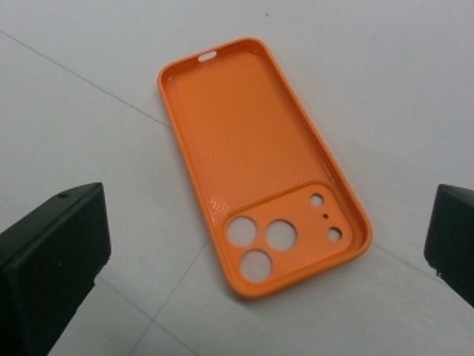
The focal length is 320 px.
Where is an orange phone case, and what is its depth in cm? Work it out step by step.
Location: (268, 180)
Opposite edges: (195, 188), (320, 138)
Size in the image = √((320 − 195)² + (188 − 138)²) = 135 px
Real size ≈ 7.7 cm
Distance = focal length × real size ÷ size in the image = 320 × 7.7 ÷ 135 = 18.3 cm
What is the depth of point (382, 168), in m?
0.183
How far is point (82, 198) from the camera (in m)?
0.081
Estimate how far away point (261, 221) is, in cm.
17.4
